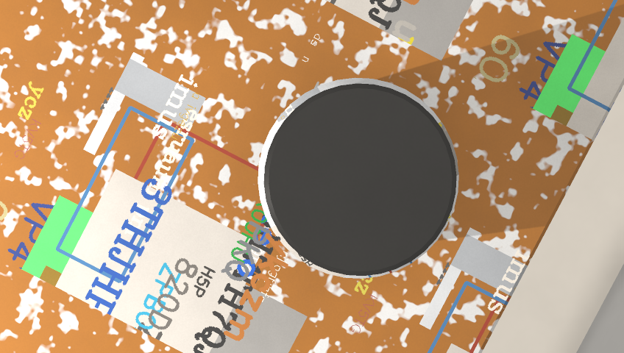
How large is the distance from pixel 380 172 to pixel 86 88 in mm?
196

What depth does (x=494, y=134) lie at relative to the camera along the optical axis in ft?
1.82

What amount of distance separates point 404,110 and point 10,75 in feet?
0.76

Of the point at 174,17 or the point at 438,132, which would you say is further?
the point at 174,17

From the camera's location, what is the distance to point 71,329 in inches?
21.97

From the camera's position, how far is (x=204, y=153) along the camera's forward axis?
555 millimetres

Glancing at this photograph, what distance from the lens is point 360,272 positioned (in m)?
0.43

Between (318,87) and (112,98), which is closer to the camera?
(318,87)

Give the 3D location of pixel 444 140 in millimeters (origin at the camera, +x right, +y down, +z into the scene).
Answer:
(52, -14, 426)

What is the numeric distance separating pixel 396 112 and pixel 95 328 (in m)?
0.22

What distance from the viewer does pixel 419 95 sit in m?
0.55

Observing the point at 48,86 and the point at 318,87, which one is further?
the point at 48,86

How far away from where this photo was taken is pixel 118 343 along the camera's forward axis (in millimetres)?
558

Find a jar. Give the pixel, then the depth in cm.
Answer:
(357, 178), 42.6 cm

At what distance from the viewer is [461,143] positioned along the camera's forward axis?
555mm

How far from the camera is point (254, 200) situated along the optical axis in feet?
1.82

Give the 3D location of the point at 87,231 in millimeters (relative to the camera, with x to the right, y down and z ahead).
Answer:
(-115, 28, 557)

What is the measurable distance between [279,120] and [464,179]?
0.15 metres
